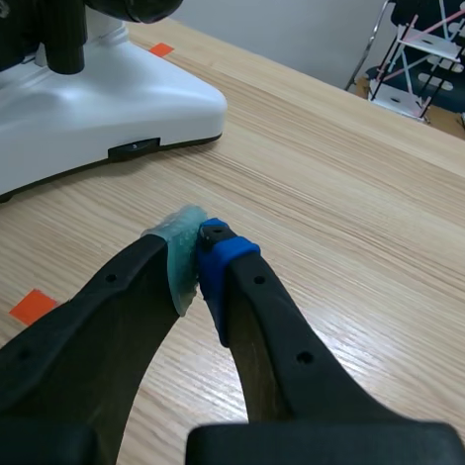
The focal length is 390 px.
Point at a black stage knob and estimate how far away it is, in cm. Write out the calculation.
Pixel: (65, 46)
Opposite edges: (41, 33), (86, 33)
Size in pixels = 86 - 41 = 45 px
Real size: about 2.5 cm
Distance from the camera = focal length * real size / size in pixels = 390 * 2.5 / 45 = 21.7 cm
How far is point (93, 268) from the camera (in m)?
0.245
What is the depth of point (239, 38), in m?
1.204
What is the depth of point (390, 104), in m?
1.016
